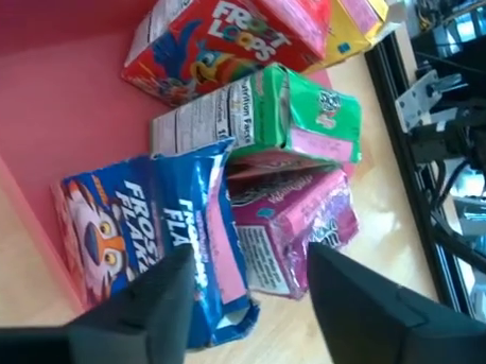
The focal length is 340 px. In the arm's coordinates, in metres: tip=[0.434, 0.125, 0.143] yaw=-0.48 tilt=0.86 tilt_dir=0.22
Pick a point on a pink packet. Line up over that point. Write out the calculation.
Pink packet: at (293, 227)
Spot straight below the gripper: (152, 253)
Gap right in the picture ≈ 0.048 m
Gap up in the picture ≈ 0.012 m
Picture right, in the arm's axes = (cos(yaw), sin(yaw)) = (cos(-0.48), sin(-0.48)) = (0.887, -0.462)
Picture up, in the arm's axes = (-sin(yaw), cos(yaw)) = (0.462, 0.887)
Move = gap right × picture right + gap up × picture up = 0.048 × (0.887, -0.462) + 0.012 × (0.462, 0.887) = (0.048, -0.012) m
Target = tip + move = (0.434, 0.125) + (0.048, -0.012) = (0.482, 0.113) m
Length of the move = √(0.048² + (-0.012)²) = 0.049 m
Already lined up (within 0.02 m)? 0.049 ≥ 0.02, so no
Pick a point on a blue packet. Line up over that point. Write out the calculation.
Blue packet: at (144, 249)
Spot straight below the gripper: (152, 253)
Gap right in the picture ≈ -0.004 m
Gap up in the picture ≈ 0.001 m
Picture right, in the arm's axes = (cos(yaw), sin(yaw)) = (cos(-0.48), sin(-0.48)) = (0.887, -0.462)
Picture up, in the arm's axes = (-sin(yaw), cos(yaw)) = (0.462, 0.887)
Move = gap right × picture right + gap up × picture up = -0.004 × (0.887, -0.462) + 0.001 × (0.462, 0.887) = (-0.003, 0.003) m
Target = tip + move = (0.434, 0.125) + (-0.003, 0.003) = (0.431, 0.128) m
Length of the move = √((-0.003)² + 0.003²) = 0.004 m
Already lined up (within 0.02 m)? 0.004 < 0.02, so yes
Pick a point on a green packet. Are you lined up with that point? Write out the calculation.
Green packet: at (298, 110)
Spot straight below the gripper: (152, 253)
Gap right in the picture ≈ 0.053 m
Gap up in the picture ≈ 0.068 m
Picture right, in the arm's axes = (cos(yaw), sin(yaw)) = (cos(-0.48), sin(-0.48)) = (0.887, -0.462)
Picture up, in the arm's axes = (-sin(yaw), cos(yaw)) = (0.462, 0.887)
Move = gap right × picture right + gap up × picture up = 0.053 × (0.887, -0.462) + 0.068 × (0.462, 0.887) = (0.078, 0.036) m
Target = tip + move = (0.434, 0.125) + (0.078, 0.036) = (0.512, 0.161) m
Length of the move = √(0.078² + 0.036²) = 0.086 m
Lined up (within 0.02 m)? 0.086 ≥ 0.02, so no
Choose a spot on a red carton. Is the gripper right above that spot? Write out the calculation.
Red carton: at (213, 44)
Spot straight below the gripper: (152, 253)
Gap right in the picture ≈ 0.033 m
Gap up in the picture ≈ 0.115 m
Picture right, in the arm's axes = (cos(yaw), sin(yaw)) = (cos(-0.48), sin(-0.48)) = (0.887, -0.462)
Picture up, in the arm's axes = (-sin(yaw), cos(yaw)) = (0.462, 0.887)
Move = gap right × picture right + gap up × picture up = 0.033 × (0.887, -0.462) + 0.115 × (0.462, 0.887) = (0.082, 0.087) m
Target = tip + move = (0.434, 0.125) + (0.082, 0.087) = (0.516, 0.212) m
Length of the move = √(0.082² + 0.087²) = 0.120 m
Lined up (within 0.02 m)? 0.120 ≥ 0.02, so no
